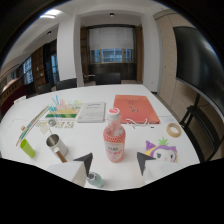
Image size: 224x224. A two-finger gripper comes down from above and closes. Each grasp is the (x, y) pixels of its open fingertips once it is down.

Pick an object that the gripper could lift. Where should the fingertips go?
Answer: [[98, 122], [129, 124]]

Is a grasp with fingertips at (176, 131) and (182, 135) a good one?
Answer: Yes

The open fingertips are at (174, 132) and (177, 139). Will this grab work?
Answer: Yes

